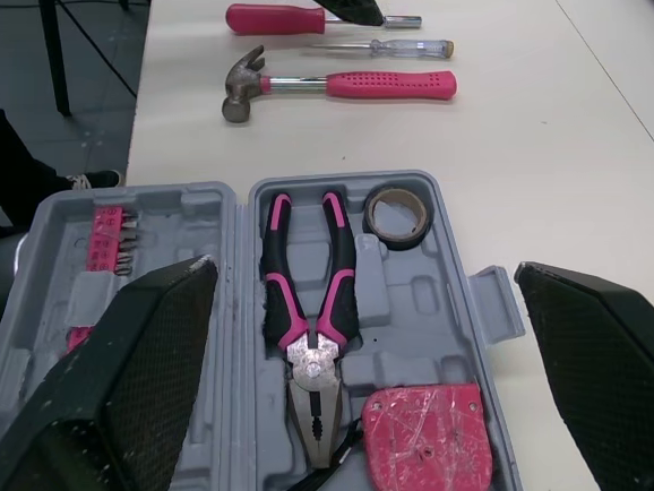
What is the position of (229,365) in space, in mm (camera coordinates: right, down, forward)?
(-48, 59, 219)

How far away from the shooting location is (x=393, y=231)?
0.268 m

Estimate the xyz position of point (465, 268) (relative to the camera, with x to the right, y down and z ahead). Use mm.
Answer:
(84, 14, 266)

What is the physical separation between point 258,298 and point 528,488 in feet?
0.532

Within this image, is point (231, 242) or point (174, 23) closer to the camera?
point (231, 242)

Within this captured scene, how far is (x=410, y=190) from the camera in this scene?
27.7 cm

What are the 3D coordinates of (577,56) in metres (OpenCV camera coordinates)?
(0.225, -0.171, 0.386)

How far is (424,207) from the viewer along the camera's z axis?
272 millimetres

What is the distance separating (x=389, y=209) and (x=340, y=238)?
4.2cm

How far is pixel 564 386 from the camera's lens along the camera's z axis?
0.271 ft

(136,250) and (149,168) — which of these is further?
(149,168)

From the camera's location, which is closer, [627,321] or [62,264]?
[627,321]

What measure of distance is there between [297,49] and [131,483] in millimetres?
374

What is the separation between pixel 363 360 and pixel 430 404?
3.8cm

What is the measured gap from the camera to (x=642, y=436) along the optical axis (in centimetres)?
6.2

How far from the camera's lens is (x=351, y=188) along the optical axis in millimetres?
273

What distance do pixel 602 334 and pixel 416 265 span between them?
18.9 cm

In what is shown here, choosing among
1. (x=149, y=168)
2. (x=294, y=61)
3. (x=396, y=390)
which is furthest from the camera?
(x=294, y=61)

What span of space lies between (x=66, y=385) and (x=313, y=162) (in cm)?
26.6

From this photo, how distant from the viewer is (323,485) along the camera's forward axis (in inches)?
7.90

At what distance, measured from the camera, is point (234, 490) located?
190mm

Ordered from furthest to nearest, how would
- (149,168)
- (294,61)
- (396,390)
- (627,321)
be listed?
(294,61), (149,168), (396,390), (627,321)

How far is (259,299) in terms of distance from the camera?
24.3 cm
